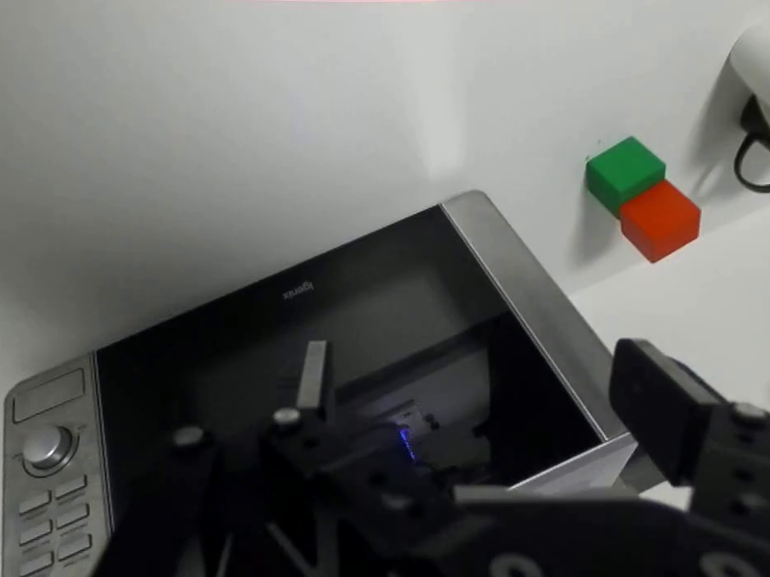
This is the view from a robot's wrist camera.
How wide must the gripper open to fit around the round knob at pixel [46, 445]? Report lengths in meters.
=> I'd say 0.033 m.
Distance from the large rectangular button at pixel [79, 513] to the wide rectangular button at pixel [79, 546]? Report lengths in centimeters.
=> Just about 2.2 cm.
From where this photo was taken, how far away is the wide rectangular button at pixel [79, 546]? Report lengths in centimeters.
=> Depth: 37.7 cm.
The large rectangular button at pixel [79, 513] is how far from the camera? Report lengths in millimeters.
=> I'd estimate 390 mm.
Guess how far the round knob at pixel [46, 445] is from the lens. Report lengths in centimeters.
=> Close to 41.4 cm.
